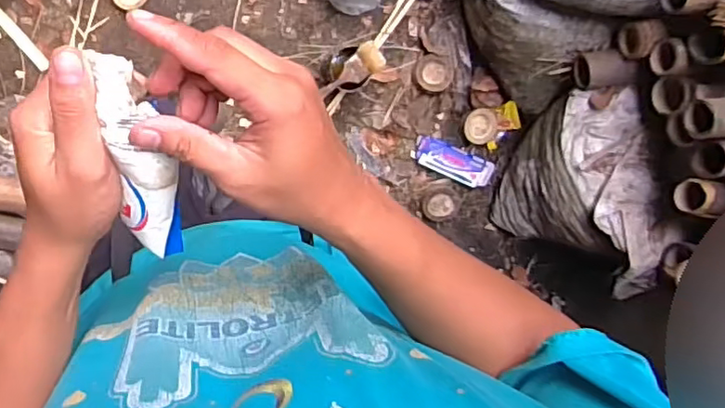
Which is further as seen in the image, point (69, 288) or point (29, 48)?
point (29, 48)

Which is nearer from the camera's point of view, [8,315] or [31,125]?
[31,125]

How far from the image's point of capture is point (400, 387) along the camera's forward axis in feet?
0.994

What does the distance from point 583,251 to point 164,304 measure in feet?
3.979

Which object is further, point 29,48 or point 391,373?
point 29,48

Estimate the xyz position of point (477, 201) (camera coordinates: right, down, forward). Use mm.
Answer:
(279, -9, 1607)

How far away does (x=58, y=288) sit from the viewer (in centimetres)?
33.5

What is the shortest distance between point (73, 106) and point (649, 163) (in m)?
1.302

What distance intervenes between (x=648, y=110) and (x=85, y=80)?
128.5 centimetres

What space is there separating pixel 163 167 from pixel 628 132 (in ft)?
4.084

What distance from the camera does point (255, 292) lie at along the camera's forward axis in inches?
17.52

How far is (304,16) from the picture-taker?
4.756 ft

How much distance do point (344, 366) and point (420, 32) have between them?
1.319m

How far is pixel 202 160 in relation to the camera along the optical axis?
0.307 metres

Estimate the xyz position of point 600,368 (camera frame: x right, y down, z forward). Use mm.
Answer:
(133, 95, 381)

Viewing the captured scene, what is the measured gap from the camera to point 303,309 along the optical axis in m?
0.404

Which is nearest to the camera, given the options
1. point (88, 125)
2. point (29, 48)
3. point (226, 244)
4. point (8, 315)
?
point (88, 125)

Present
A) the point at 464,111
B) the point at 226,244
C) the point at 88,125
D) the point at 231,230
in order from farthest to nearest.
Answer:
the point at 464,111, the point at 231,230, the point at 226,244, the point at 88,125

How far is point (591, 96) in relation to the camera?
136.2 centimetres

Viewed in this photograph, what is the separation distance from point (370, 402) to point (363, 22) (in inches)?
51.01

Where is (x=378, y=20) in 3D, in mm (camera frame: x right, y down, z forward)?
(29, -443, 1466)

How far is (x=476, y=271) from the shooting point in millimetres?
399

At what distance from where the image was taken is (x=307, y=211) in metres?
0.332
